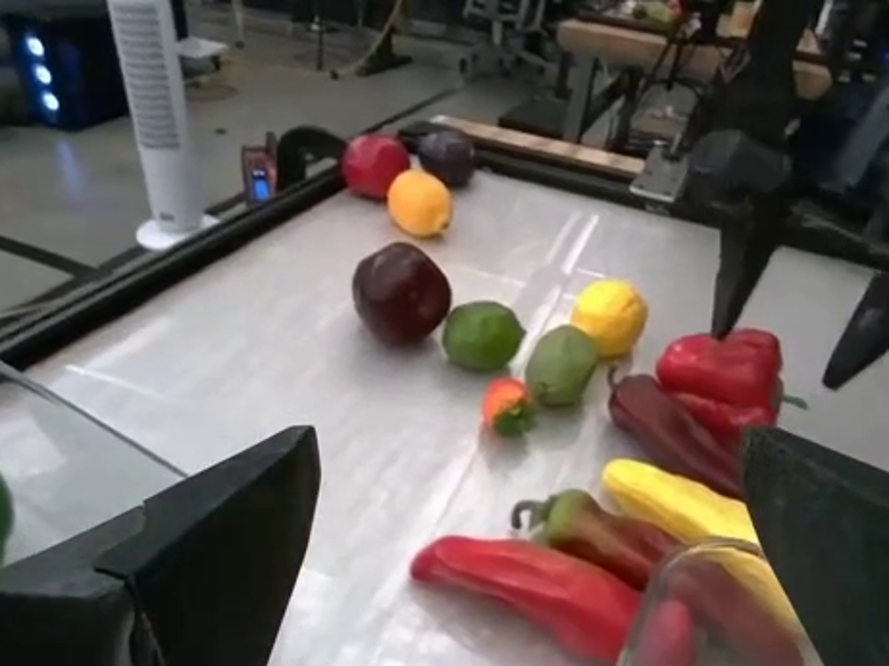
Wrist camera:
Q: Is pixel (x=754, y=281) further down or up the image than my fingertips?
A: up
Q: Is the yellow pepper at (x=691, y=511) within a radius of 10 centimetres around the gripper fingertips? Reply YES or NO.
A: NO
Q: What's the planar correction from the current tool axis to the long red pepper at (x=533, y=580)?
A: right: 1.6 centimetres and down: 12.7 centimetres
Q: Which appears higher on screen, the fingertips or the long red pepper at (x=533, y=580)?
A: the fingertips
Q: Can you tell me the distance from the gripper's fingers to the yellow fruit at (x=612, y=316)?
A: ~34.3 centimetres
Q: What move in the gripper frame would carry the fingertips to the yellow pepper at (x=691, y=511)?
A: right: 9.9 centimetres, down: 12.6 centimetres and forward: 16.7 centimetres
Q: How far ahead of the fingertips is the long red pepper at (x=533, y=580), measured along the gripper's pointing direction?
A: ~11.8 centimetres
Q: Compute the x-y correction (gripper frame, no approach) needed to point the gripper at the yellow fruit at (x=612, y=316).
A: right: 8.8 centimetres and down: 7.3 centimetres
